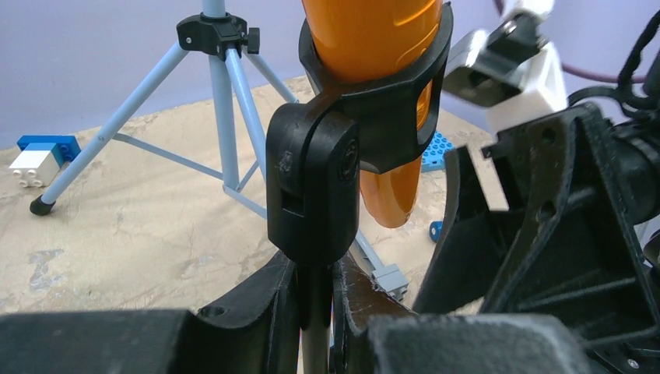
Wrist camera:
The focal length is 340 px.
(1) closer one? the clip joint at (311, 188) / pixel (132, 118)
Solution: The clip joint at (311, 188).
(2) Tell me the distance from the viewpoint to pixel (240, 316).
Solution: Roughly 6.8 cm.
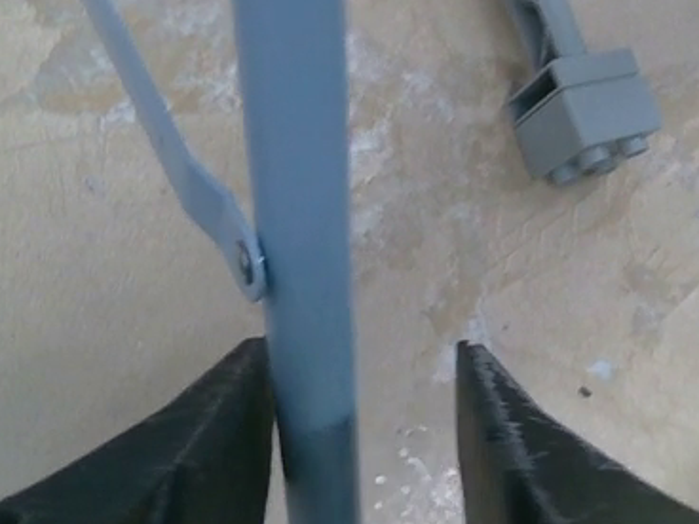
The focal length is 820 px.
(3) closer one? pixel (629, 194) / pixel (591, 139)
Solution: Pixel (591, 139).
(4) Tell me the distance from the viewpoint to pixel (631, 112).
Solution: Roughly 24.7 cm.
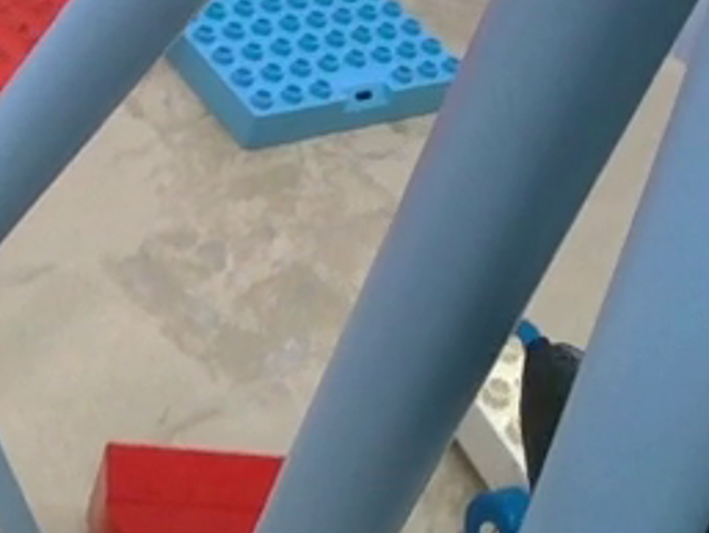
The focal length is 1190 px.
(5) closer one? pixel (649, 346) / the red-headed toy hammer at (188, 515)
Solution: Pixel (649, 346).
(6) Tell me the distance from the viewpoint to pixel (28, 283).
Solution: Roughly 40.6 cm.
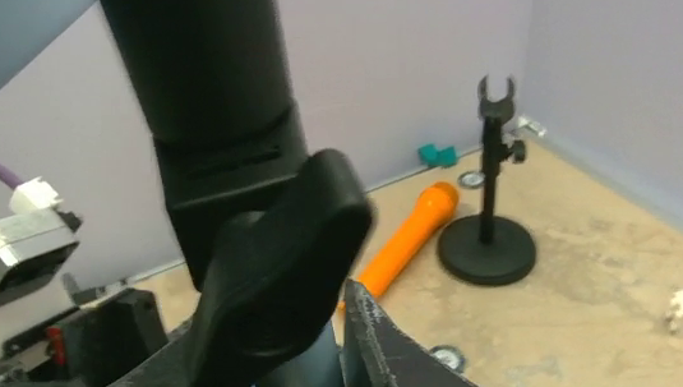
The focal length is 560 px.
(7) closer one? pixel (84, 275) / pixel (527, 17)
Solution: Pixel (84, 275).
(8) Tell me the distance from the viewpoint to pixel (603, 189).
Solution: Roughly 74.2 cm.
